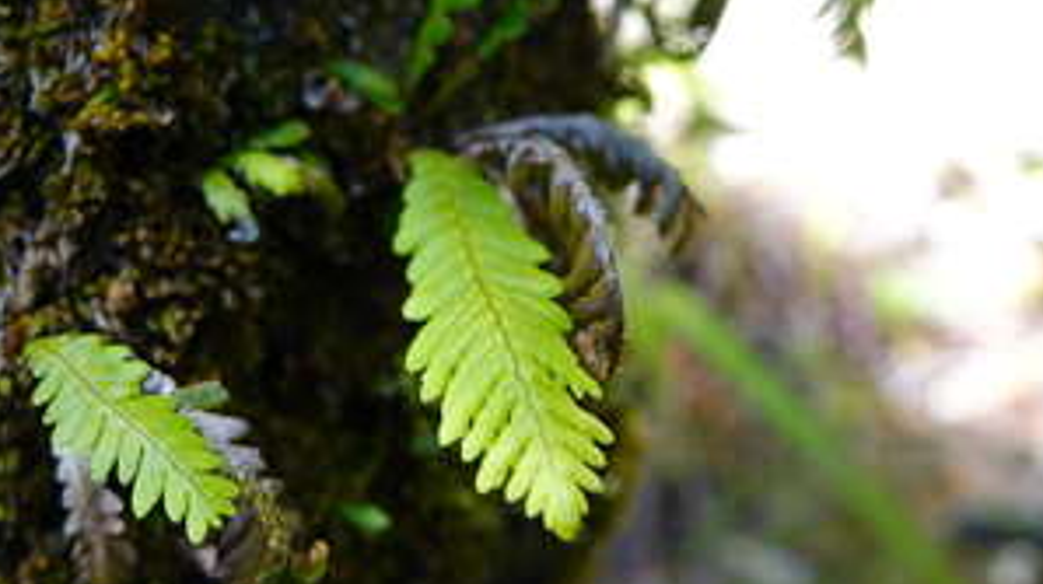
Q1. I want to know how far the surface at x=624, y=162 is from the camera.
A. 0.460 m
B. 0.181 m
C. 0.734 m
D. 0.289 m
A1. B.

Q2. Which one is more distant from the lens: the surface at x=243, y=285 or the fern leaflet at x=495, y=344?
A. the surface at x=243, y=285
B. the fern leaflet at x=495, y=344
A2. A.

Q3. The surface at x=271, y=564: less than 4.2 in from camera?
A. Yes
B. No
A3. B.

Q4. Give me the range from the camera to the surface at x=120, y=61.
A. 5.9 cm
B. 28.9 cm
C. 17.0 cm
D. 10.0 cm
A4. C.

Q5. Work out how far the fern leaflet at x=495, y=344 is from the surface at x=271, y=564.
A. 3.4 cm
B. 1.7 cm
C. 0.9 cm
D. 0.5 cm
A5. A.

